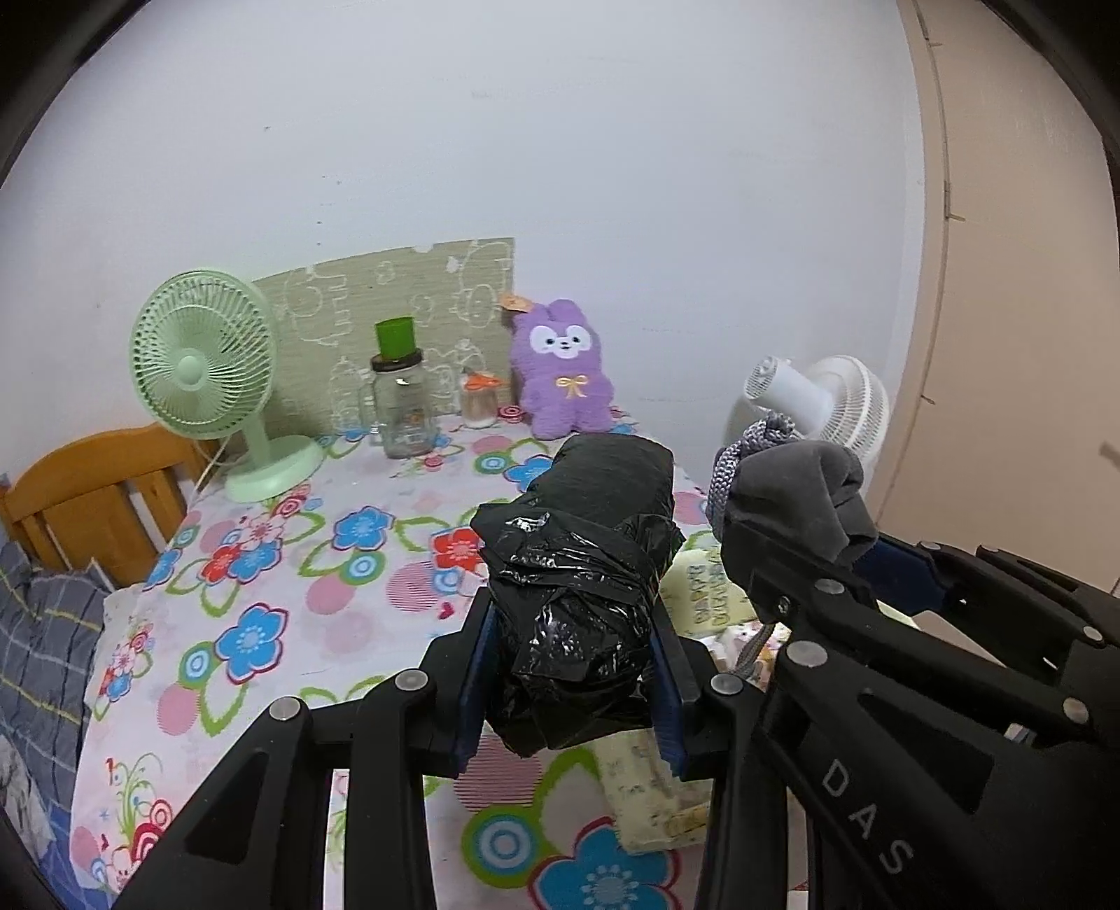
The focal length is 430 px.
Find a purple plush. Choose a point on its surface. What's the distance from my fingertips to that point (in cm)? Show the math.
Where the fingertips would meet: pixel (563, 601), depth ≈ 13.1 cm
Purple plush: pixel (565, 390), depth ≈ 58.0 cm
Ahead = object depth - fingertip depth = 58.0 - 13.1 = 44.9 cm
Right of the fingertips ≈ 0.2 cm
Down from the fingertips ≈ -17.0 cm
Straight-line distance = √(ahead² + right² + down²) = √(44.9² + 0.2² + (-17.0)²) = 48.0 cm
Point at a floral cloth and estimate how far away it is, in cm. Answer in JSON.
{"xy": [324, 589], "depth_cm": 35.6}
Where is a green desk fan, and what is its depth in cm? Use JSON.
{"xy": [208, 333], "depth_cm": 32.4}
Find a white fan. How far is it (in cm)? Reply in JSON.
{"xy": [838, 402], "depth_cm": 64.6}
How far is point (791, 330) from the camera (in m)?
0.787
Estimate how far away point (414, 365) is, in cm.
51.5
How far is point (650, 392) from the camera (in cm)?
78.0
